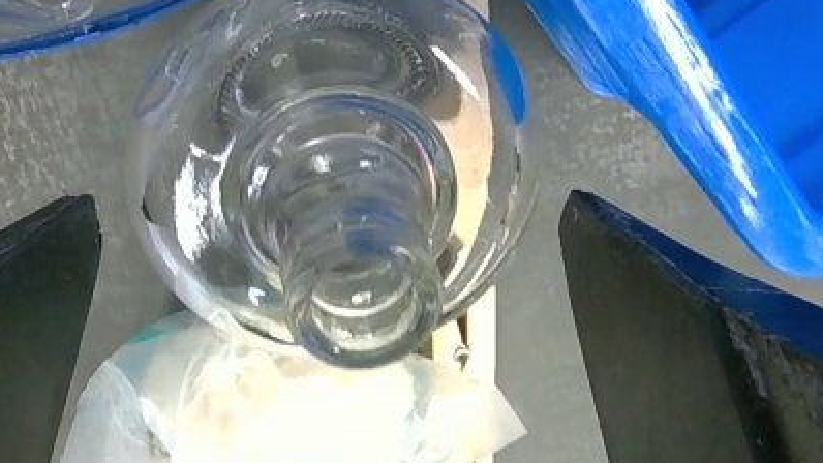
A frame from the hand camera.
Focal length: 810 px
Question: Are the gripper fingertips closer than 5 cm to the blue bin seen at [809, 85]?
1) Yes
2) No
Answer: 2) No

